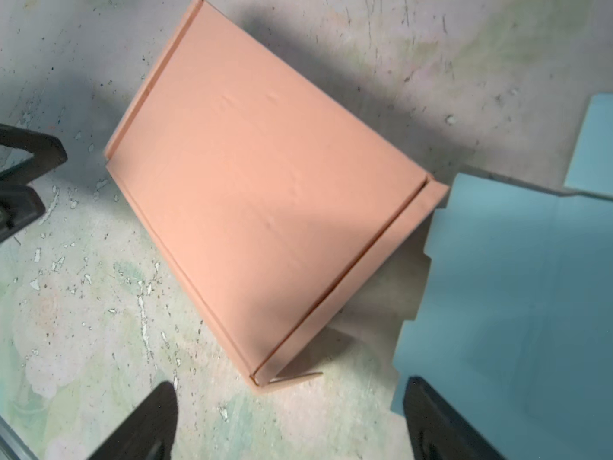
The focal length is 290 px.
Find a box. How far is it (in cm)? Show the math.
Location: (275, 200)
Edges: (178, 280), (323, 92)
Span in the image = √((323 − 178)² + (280 − 92)²) = 237 px
Actual span ≈ 10.0 cm
Depth = focal length × actual span / span in the image = 290 × 10.0 / 237 = 12.2 cm
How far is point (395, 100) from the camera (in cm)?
14.7
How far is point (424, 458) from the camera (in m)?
0.082
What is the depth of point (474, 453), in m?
0.065
